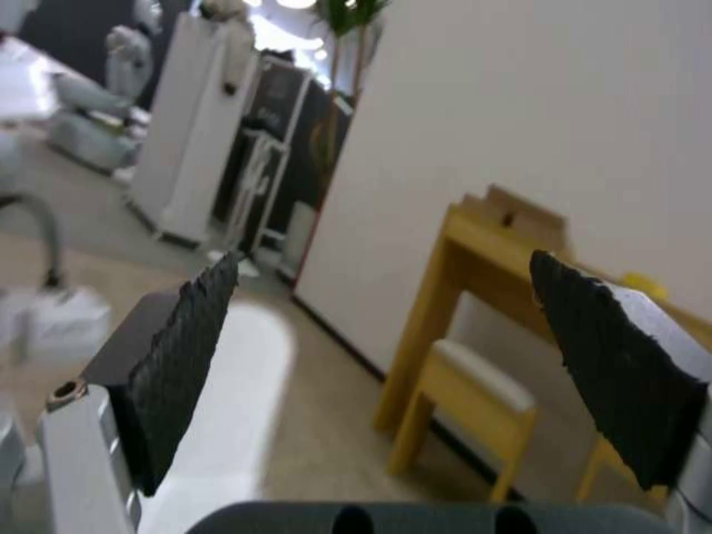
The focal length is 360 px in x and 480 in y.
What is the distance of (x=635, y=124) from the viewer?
1482mm

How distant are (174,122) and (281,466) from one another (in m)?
1.84

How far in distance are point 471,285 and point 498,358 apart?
0.29 metres

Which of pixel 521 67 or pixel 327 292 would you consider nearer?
pixel 521 67

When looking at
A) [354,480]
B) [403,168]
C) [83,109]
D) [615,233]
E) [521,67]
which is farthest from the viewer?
[83,109]

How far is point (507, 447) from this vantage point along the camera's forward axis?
111.3 centimetres

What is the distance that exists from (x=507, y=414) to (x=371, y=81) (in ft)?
5.63

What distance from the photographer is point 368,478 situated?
1.23 meters

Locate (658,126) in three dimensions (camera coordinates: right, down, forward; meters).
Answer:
(1.207, -0.410, 1.440)

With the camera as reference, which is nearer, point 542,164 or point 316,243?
point 542,164

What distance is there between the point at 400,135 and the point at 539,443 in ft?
4.55

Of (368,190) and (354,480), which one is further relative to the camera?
(368,190)

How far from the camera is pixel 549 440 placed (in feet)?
5.06

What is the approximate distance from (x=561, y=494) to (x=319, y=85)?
2.90m

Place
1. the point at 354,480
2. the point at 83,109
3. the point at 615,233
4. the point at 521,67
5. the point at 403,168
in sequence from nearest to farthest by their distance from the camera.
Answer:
the point at 354,480 → the point at 615,233 → the point at 521,67 → the point at 403,168 → the point at 83,109

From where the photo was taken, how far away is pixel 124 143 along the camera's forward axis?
2956mm

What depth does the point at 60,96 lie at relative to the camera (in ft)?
8.93

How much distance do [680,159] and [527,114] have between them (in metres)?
0.59

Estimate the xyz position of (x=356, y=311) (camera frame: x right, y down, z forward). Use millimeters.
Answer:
(1, 211, 2164)

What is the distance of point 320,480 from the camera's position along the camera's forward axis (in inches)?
44.00

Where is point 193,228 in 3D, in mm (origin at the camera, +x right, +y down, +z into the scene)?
(-1061, -171, 2352)

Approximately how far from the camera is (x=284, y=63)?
3472mm

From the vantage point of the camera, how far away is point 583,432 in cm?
147.2
